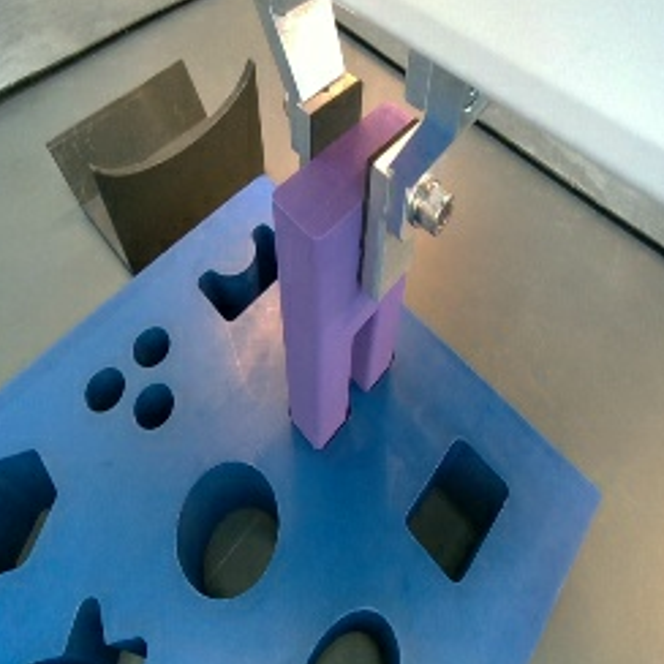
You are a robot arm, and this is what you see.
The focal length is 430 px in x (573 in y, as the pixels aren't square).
How far is the surface at (605, 31) to the surface at (635, 480)?
24.4 centimetres.
Does the surface at (605, 31) or the surface at (635, 480) sit farther from the camera?
The surface at (635, 480).
If I'm looking through this camera, how far away is the surface at (450, 417)?
20.2 centimetres.
What depth would a depth sensor at the camera report for the surface at (23, 483)?
20.1 centimetres.
